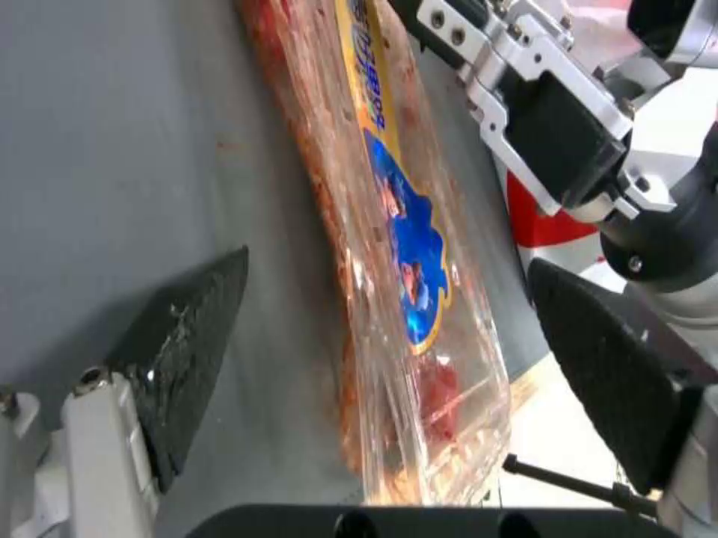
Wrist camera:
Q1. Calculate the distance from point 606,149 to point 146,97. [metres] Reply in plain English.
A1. The actual distance between point 606,149 and point 146,97 is close to 0.170 metres.

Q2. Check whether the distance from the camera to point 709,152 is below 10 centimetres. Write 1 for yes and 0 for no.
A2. 0

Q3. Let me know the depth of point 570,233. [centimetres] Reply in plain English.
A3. In this image, the depth of point 570,233 is roughly 32.5 centimetres.

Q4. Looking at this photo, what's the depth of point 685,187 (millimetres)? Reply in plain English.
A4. From the lens, point 685,187 is about 159 millimetres away.

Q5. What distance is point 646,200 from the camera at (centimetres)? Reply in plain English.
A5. Point 646,200 has a depth from the camera of 15.2 centimetres.

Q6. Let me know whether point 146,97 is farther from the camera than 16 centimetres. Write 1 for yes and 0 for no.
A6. 0

